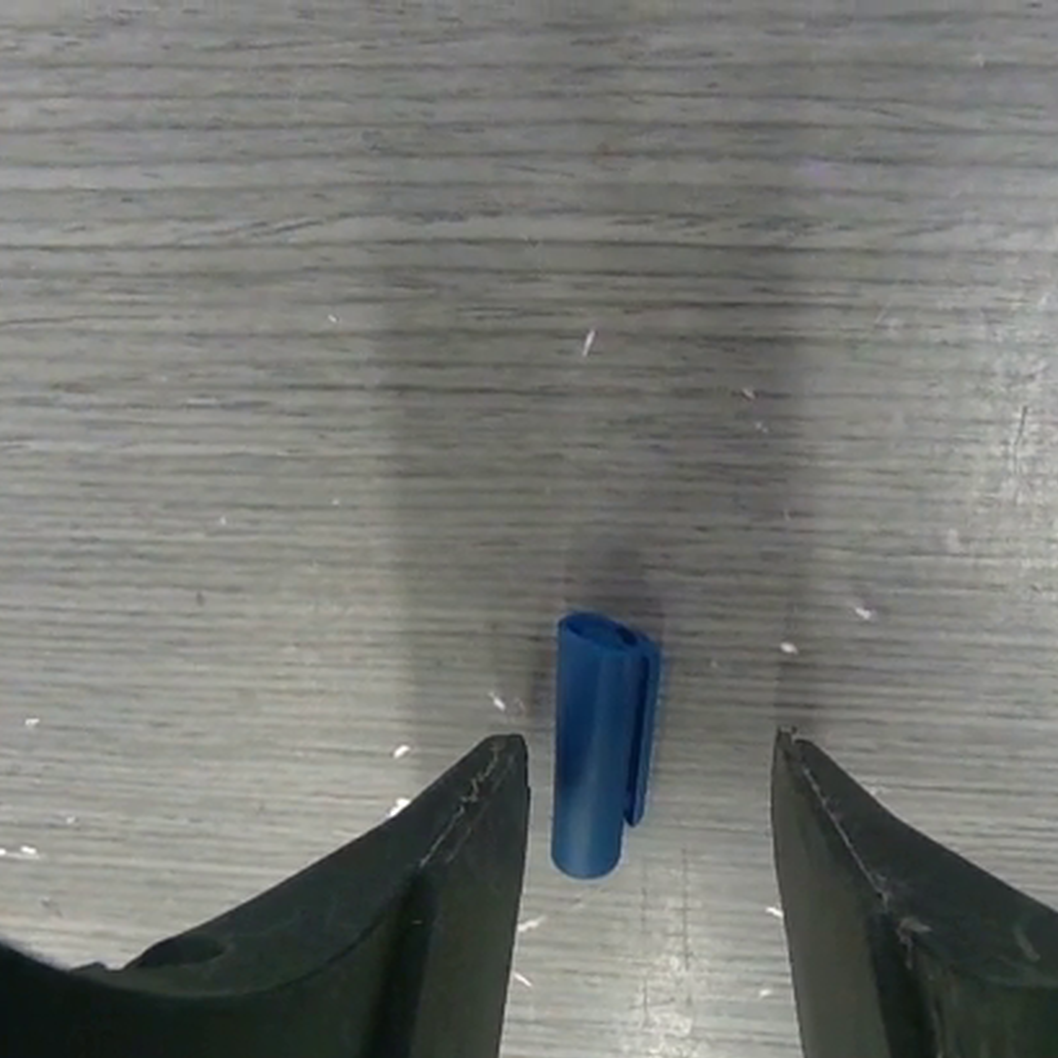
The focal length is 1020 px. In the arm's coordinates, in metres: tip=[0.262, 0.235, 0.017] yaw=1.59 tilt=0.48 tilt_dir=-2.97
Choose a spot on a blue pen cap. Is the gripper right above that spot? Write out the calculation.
Blue pen cap: pixel (609, 660)
Going straight down, the gripper lands at: (642, 750)
Gap right in the picture ≈ -0.004 m
Gap up in the picture ≈ 0.016 m
Picture right, in the arm's axes = (cos(yaw), sin(yaw)) = (cos(1.59), sin(1.59)) = (-0.019, 1.000)
Picture up, in the arm's axes = (-sin(yaw), cos(yaw)) = (-1.000, -0.019)
Move = gap right × picture right + gap up × picture up = -0.004 × (-0.019, 1.000) + 0.016 × (-1.000, -0.019) = (-0.016, -0.004) m
New position = tip + move = (0.262, 0.235) + (-0.016, -0.004) = (0.246, 0.231) m
Distance to move = √((-0.016)² + (-0.004)²) = 0.016 m
Lined up (within 0.02 m)? 0.016 < 0.02, so yes
